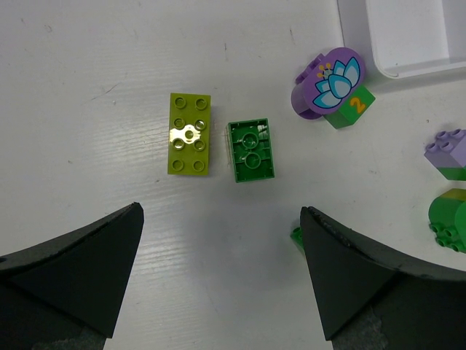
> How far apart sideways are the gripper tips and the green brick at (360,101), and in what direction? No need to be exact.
0.11 m right
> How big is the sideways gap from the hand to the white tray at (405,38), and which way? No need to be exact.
0.17 m right
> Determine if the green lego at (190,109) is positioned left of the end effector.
yes
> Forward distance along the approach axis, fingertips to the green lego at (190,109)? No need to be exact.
0.10 m
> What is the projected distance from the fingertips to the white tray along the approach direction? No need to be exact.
0.20 m
